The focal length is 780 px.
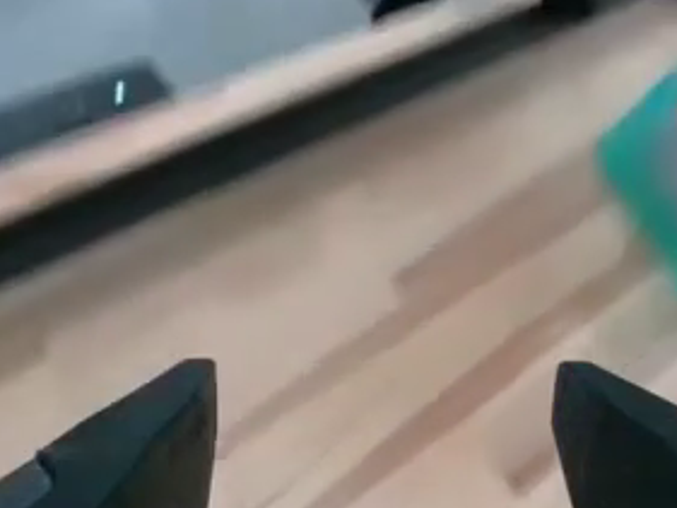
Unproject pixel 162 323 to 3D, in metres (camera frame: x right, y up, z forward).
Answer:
(-0.070, -0.028, 0.309)

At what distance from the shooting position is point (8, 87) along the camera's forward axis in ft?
4.19

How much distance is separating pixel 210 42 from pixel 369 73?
3.757ft

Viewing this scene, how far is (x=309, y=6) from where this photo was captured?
1.57m

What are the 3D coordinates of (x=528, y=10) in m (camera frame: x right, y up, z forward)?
(0.106, 0.136, 0.439)

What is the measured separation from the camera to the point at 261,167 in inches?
13.78

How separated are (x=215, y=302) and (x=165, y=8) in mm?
1246

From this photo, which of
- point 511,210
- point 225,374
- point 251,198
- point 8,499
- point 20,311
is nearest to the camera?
point 8,499

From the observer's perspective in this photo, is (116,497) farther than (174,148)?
No

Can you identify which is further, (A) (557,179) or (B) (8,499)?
(A) (557,179)

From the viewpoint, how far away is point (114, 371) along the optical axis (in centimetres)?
29.5

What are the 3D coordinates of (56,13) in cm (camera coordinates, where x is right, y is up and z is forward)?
(-49.3, 42.0, 135.6)

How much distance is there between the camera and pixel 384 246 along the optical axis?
36.1 centimetres

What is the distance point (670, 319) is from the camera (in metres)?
0.41

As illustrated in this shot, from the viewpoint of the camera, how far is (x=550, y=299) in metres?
0.39

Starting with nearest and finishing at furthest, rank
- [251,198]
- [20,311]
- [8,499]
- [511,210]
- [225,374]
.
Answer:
[8,499]
[20,311]
[225,374]
[251,198]
[511,210]

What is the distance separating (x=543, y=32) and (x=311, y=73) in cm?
15.2

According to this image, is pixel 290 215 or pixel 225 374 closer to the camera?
pixel 225 374

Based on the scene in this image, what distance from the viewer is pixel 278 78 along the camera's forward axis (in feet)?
1.18

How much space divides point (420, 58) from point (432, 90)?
1.8 cm

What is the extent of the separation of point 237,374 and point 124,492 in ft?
0.82

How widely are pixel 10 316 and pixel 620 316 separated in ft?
0.95

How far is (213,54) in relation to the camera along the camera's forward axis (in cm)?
144.5
